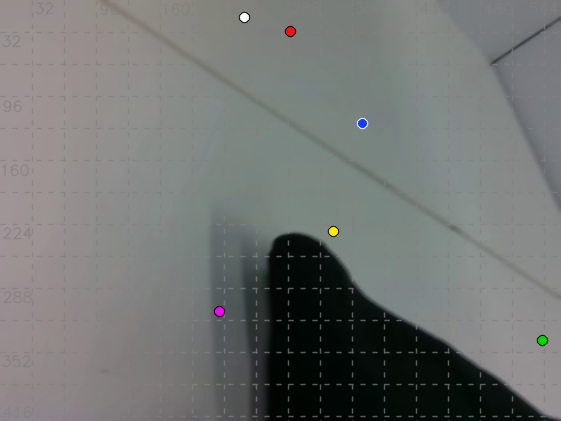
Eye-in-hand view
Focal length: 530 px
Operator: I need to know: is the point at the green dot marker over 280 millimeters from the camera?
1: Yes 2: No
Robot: 1
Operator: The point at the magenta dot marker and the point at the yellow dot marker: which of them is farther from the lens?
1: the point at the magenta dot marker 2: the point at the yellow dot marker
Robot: 2
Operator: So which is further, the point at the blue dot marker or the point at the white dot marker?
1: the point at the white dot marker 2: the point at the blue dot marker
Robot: 2
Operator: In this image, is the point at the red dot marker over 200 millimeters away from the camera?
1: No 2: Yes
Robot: 2
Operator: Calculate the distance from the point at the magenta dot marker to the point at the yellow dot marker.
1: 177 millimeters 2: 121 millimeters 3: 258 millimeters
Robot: 2
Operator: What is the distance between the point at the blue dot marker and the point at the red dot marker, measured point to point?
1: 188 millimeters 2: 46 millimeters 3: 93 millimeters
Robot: 3
